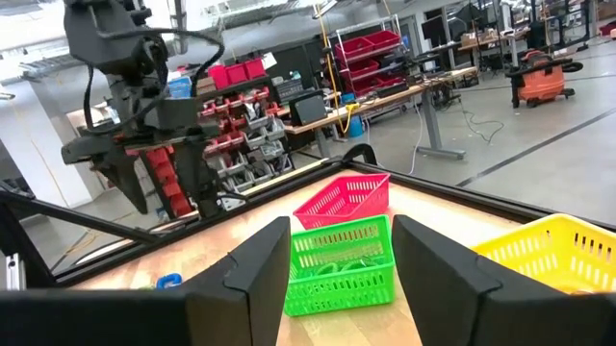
**Question:** For this photo, is the spot at pixel x=462, y=304 or the spot at pixel x=260, y=106 closer to the camera? Use a full sentence.
**Answer:** Out of the spot at pixel x=462, y=304 and the spot at pixel x=260, y=106, closest to the camera is the spot at pixel x=462, y=304.

**Question:** Work out how far the spot at pixel x=299, y=117 is from the camera's viewpoint. Use a full sentence.
**Answer:** Looking through the camera, the spot at pixel x=299, y=117 is about 2.4 metres away.

**Question:** Does the camera see the spot at pixel x=305, y=63 from a shorter distance than the spot at pixel x=219, y=68?
**Answer:** no

**Question:** Guess how far the spot at pixel x=343, y=233 is from the lens. Use a full sentence.
**Answer:** In camera coordinates, the spot at pixel x=343, y=233 has a depth of 0.4 metres.

**Question:** Camera distance of the spot at pixel x=247, y=20? Use a full sentence.
**Answer:** The spot at pixel x=247, y=20 is at a depth of 4.7 metres.

